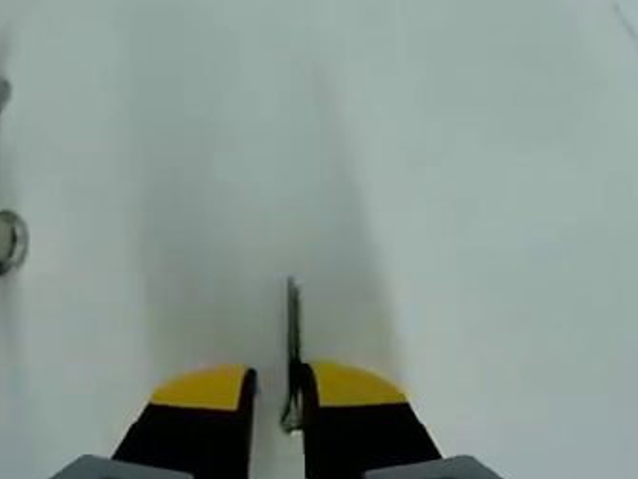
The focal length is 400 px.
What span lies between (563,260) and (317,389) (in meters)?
0.11

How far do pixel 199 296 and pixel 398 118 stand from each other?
3.85 inches

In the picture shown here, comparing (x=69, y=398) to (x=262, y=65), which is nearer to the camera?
(x=69, y=398)

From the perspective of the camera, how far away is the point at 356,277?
136mm

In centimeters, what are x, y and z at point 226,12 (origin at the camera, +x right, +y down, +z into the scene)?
(-3.8, -9.8, 15.1)

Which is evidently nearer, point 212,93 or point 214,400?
point 214,400

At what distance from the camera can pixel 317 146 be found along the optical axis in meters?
0.14

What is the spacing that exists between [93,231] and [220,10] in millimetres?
108

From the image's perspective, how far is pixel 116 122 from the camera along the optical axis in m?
0.14

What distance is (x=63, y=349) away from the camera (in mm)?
121

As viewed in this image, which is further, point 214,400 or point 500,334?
point 500,334

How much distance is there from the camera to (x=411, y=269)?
13.8 centimetres

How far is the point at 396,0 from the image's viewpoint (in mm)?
159

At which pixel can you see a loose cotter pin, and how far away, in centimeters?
[292,324], 13.1 centimeters

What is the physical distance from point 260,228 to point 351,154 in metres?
0.04

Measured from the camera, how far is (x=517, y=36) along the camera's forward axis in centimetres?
16.2

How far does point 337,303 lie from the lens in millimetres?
134

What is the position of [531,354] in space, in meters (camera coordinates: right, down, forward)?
(0.083, 0.046, 0.136)
